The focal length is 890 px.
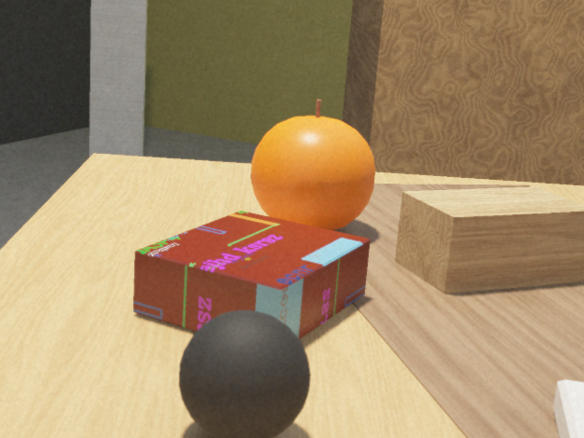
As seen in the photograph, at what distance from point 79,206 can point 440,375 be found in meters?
0.279

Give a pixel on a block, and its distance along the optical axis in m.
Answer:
[494, 238], 0.441 m

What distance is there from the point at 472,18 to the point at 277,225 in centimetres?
149.8

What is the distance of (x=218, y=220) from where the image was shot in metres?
0.430

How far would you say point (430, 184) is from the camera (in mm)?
666

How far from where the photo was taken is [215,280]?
361mm

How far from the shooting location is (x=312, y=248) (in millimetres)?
398

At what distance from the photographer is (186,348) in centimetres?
28.4

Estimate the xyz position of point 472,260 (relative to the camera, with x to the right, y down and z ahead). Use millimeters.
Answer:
(89, 20, 440)

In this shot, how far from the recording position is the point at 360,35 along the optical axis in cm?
222.6

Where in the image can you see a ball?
[244,376]

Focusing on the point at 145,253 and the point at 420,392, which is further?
the point at 145,253

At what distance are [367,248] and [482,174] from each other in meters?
1.541

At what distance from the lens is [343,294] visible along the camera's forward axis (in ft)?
1.322

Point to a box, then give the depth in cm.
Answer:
(251, 272), 36.1 cm

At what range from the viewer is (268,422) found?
0.272m

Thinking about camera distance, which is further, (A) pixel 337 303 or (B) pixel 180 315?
(A) pixel 337 303

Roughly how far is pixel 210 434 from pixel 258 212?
29.0 cm

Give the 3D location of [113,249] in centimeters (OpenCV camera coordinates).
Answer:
(-9.5, 1.6, 47.0)
